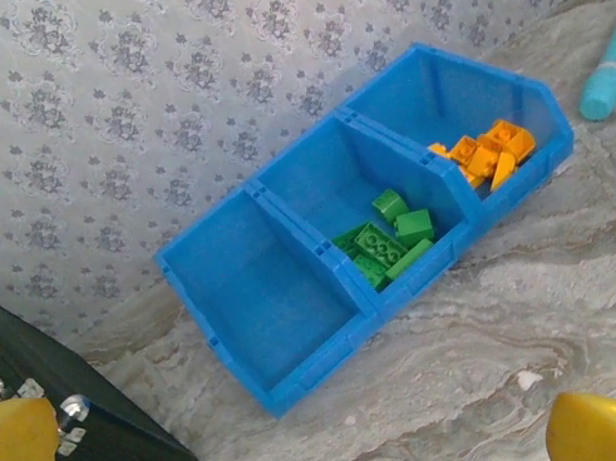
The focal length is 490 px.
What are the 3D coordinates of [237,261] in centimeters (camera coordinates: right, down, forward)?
(-9.7, 4.2, 67.2)

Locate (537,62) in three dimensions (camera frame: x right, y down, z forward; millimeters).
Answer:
(339, -249, 738)

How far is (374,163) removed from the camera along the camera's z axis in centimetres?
64.3

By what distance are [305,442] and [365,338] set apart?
0.126m

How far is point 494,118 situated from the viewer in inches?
25.16

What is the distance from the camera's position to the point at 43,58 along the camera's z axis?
52.0cm

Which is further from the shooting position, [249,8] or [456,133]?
[456,133]

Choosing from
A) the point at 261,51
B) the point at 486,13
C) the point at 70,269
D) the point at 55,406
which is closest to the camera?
the point at 55,406

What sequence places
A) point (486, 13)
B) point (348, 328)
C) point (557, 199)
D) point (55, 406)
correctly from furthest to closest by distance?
point (486, 13) → point (557, 199) → point (348, 328) → point (55, 406)

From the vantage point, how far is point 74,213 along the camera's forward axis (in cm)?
63.6

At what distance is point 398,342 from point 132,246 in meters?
0.402

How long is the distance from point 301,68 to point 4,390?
0.512 meters

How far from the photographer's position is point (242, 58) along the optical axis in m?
0.626

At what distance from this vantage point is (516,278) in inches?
21.36

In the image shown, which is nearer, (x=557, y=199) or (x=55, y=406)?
(x=55, y=406)

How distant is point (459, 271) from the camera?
57.2cm

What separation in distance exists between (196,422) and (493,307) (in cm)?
36.4

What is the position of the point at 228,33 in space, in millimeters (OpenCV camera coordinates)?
(-97, -241, 600)

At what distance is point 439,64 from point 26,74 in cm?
49.9

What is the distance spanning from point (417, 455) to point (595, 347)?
19.8cm

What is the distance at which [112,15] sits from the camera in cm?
52.9

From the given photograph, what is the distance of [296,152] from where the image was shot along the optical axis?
643 mm

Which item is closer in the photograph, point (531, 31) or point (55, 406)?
point (55, 406)
